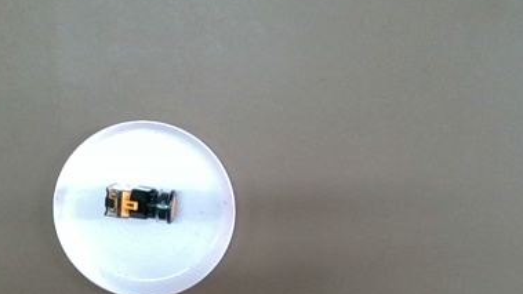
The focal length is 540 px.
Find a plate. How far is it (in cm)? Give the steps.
Position in the image: (144, 267)
Edge pixels: (53, 209), (235, 209)
Size in the image = 235 - 53 = 182 px
True size ≈ 18.8 cm
Depth = focal length × true size / size in the image = 540 × 18.8 / 182 = 55.8 cm
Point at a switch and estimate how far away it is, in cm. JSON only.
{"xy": [141, 202], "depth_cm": 52.3}
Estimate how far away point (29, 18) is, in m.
0.519
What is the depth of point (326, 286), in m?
0.589
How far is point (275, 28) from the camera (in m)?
0.528
